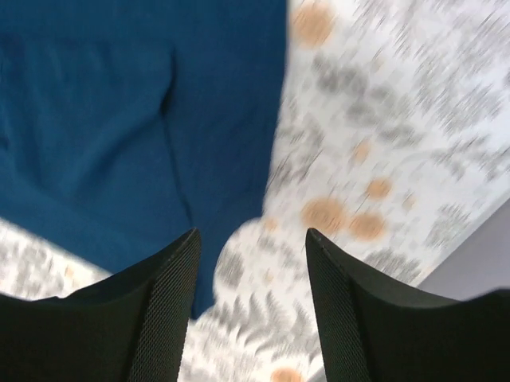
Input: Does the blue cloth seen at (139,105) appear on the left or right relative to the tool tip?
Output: Left
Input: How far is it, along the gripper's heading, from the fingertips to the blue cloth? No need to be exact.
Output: Around 15 centimeters
